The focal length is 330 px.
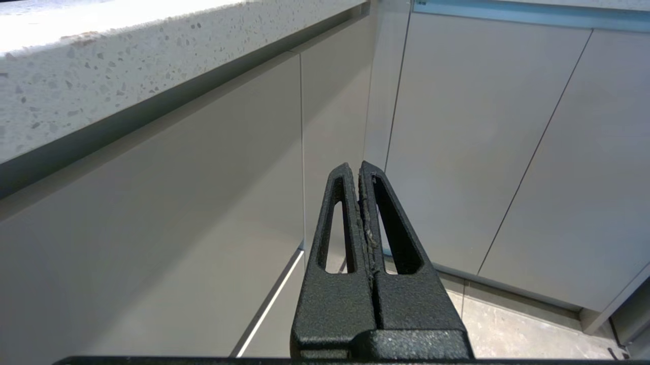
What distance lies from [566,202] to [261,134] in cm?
74.1

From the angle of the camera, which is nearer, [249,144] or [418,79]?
[249,144]

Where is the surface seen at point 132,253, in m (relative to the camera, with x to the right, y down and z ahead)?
(-0.135, 0.046, 0.229)

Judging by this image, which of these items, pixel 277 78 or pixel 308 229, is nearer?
pixel 277 78

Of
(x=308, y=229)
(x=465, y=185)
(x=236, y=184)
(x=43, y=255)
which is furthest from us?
(x=465, y=185)

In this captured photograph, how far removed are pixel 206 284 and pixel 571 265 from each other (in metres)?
0.925

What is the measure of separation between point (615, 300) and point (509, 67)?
705 millimetres

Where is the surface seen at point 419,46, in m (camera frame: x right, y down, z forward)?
(0.190, -0.284, 0.657)

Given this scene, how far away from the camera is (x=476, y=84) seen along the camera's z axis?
0.667m

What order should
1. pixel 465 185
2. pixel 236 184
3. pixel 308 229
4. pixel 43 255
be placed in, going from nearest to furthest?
pixel 43 255 < pixel 236 184 < pixel 308 229 < pixel 465 185

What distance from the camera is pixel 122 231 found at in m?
0.215

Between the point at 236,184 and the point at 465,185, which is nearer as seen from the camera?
the point at 236,184

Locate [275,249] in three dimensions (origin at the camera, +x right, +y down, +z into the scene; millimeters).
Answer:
(-70, 90, 474)

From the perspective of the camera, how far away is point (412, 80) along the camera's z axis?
2.326 feet

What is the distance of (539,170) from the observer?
72.5 cm

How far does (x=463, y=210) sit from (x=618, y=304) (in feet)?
1.538

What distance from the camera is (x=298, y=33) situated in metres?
0.394

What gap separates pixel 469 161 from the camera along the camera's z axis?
78.1 cm

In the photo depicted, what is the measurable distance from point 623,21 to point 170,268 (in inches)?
29.62

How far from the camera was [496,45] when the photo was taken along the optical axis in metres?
0.609

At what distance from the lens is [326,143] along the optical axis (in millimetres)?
550

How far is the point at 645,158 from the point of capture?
0.634m

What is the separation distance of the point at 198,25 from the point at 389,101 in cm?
60.5
